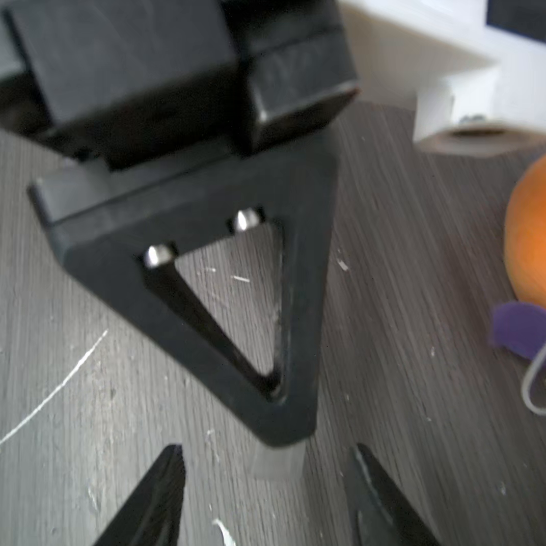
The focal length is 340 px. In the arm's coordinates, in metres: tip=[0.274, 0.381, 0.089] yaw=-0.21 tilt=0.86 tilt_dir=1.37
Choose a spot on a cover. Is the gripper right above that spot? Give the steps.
Cover: at (277, 466)
Where the gripper would land: (274, 460)
Gap right in the picture ≈ 0.002 m
Gap up in the picture ≈ -0.009 m
Picture right, in the arm's axes = (cos(yaw), sin(yaw)) = (cos(-0.21), sin(-0.21)) = (0.978, -0.208)
Picture up, in the arm's axes = (-sin(yaw), cos(yaw)) = (0.208, 0.978)
Move = gap right × picture right + gap up × picture up = 0.002 × (0.978, -0.208) + (-0.009) × (0.208, 0.978) = (0.000, -0.009) m
Goal = tip + move = (0.274, 0.381) + (0.000, -0.009) = (0.274, 0.372) m
Distance to move = √(0.000² + (-0.009)²) = 0.009 m
Lined up (within 0.02 m)? 0.009 < 0.02, so yes
